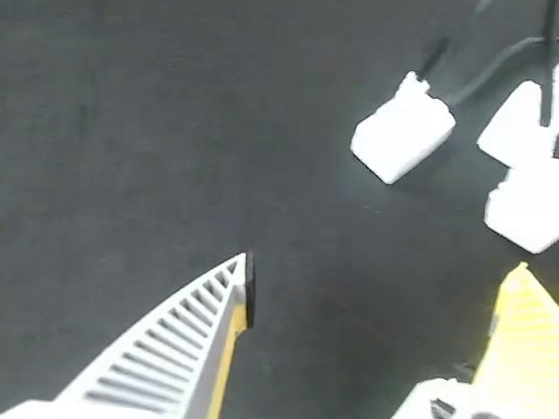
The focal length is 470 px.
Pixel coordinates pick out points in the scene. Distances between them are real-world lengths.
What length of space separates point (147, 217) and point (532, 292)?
0.17 metres

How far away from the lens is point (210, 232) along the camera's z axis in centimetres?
22.3

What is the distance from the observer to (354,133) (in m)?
0.26

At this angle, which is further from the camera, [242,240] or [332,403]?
[242,240]

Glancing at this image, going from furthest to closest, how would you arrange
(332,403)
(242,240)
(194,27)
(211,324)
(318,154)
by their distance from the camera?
(194,27)
(318,154)
(242,240)
(332,403)
(211,324)

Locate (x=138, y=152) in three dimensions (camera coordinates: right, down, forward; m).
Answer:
(-0.073, -0.029, 0.241)

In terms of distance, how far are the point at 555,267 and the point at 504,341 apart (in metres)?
0.15

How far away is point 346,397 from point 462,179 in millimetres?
126

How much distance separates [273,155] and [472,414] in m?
0.18

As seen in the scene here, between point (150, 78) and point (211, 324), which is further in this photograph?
point (150, 78)

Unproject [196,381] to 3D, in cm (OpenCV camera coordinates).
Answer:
(-1.5, 3.1, 8.6)

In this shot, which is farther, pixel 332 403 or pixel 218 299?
pixel 332 403

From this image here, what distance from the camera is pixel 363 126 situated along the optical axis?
23.3 cm

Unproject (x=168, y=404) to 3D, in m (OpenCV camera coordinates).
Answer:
(-0.019, 0.033, 0.081)

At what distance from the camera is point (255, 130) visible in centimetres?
25.3

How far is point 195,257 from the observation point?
21.6 centimetres

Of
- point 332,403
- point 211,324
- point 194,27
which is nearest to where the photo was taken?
point 211,324

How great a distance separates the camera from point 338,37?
29.1 centimetres

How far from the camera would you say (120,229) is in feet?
0.72

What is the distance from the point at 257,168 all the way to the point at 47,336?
0.12m

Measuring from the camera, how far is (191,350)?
0.09 meters

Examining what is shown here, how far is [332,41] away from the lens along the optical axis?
28.9 cm

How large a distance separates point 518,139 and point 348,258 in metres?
0.11
